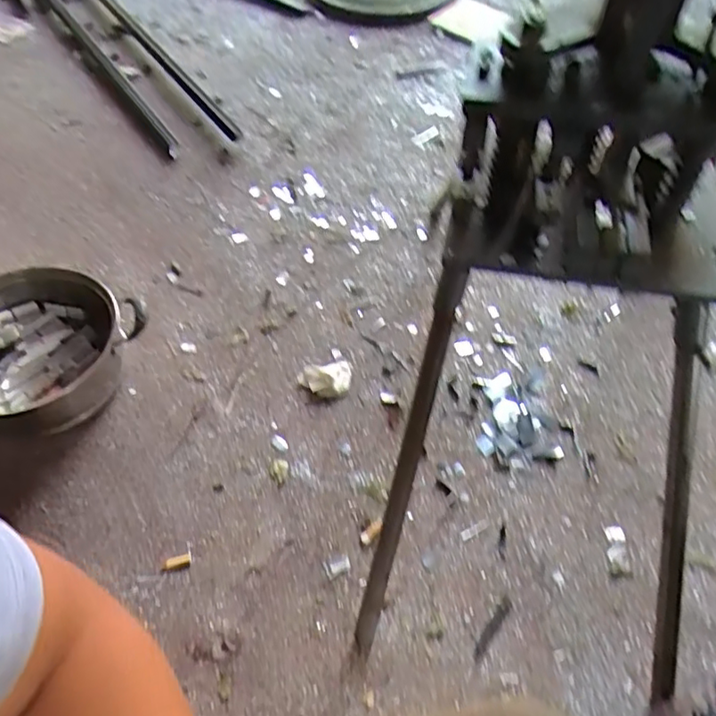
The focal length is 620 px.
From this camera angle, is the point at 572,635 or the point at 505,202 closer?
the point at 505,202

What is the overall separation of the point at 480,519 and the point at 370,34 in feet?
4.660

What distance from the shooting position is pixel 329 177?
1.296 meters

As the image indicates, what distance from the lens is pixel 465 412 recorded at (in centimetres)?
95.5

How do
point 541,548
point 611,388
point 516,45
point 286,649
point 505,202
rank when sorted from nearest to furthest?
point 516,45 → point 505,202 → point 286,649 → point 541,548 → point 611,388

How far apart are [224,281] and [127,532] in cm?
49.6

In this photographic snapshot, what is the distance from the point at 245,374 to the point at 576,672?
0.613m

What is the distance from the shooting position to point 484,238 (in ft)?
2.227

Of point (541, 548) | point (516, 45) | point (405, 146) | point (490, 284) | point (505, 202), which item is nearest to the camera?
point (516, 45)

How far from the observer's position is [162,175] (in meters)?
1.347

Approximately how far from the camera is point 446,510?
0.846 meters

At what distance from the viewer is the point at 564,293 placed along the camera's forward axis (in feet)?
3.614

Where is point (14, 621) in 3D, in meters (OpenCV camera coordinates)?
(-0.149, 0.114, 0.270)

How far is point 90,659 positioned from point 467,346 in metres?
0.806

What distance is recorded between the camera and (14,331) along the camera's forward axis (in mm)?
1000

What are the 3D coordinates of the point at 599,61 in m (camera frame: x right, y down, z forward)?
(0.220, -0.270, 0.568)

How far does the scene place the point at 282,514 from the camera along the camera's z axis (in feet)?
2.793

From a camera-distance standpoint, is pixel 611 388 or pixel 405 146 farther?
pixel 405 146

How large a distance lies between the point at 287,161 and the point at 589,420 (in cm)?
82.0

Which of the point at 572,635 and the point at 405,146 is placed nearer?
the point at 572,635

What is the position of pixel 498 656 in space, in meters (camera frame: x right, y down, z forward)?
(0.166, 0.354, 0.738)

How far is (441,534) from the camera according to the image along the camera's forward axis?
82.4 cm

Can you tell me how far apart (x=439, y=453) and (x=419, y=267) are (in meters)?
0.388
